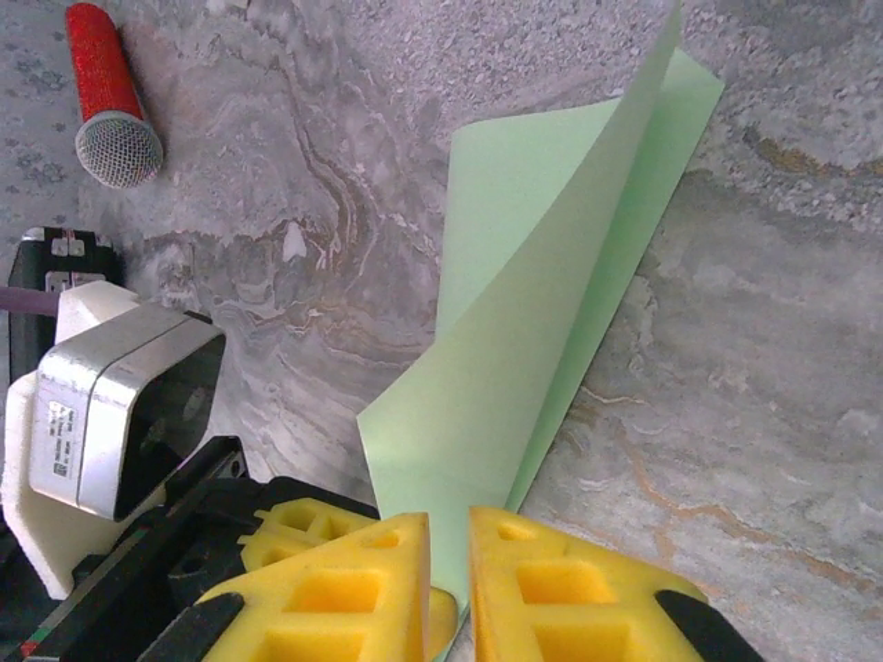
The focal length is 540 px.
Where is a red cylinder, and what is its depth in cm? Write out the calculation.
Position in the image: (105, 88)
Edge pixels: (73, 67), (123, 58)
Apparent size = √((123 - 73)² + (67 - 58)²) = 51 px
Actual size ≈ 3.7 cm
Depth = focal length · actual size / apparent size = 540 · 3.7 / 51 = 39.2 cm
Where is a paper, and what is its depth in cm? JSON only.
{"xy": [587, 217], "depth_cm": 11.6}
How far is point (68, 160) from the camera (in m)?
0.662
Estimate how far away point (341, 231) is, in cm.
21.5
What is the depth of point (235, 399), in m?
0.295
